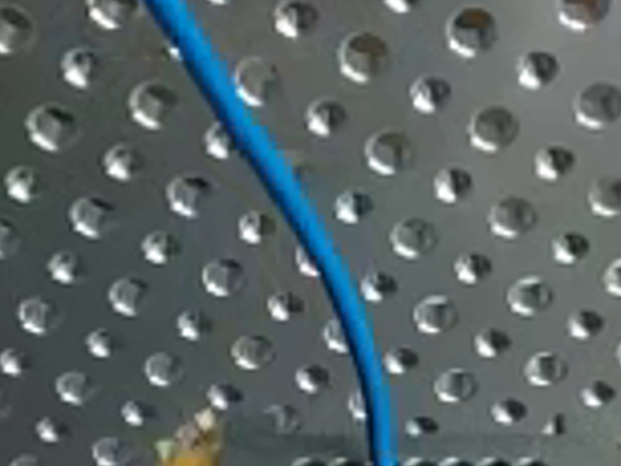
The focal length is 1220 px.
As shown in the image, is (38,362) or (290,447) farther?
(38,362)

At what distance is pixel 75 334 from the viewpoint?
261 mm

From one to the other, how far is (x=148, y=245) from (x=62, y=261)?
20 mm

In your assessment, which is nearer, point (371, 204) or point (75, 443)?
point (371, 204)

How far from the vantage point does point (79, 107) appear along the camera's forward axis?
23.3 cm

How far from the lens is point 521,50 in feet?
0.73

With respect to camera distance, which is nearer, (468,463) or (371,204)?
(468,463)

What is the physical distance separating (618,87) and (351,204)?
2.25 inches

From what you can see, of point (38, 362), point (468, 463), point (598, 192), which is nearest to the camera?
point (468, 463)

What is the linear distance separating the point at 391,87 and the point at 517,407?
0.280 feet

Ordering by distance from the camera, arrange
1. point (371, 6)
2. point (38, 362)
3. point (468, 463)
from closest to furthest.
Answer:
point (468, 463)
point (371, 6)
point (38, 362)

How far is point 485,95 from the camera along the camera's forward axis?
0.746 ft

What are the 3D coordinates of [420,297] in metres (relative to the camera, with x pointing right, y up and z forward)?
(0.023, -0.013, 0.252)

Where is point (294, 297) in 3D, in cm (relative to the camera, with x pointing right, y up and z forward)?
(-0.3, -1.4, 25.9)

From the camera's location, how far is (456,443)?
12.4 centimetres

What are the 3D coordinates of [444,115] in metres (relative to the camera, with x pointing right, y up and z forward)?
(0.025, 0.022, 0.230)

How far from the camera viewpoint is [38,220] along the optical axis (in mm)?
247

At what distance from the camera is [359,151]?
0.23 meters

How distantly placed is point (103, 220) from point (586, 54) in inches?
3.93

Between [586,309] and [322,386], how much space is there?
0.06 m

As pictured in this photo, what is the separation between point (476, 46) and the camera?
22.5cm

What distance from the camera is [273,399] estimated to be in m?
0.27

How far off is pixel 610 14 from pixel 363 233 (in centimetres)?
6.4
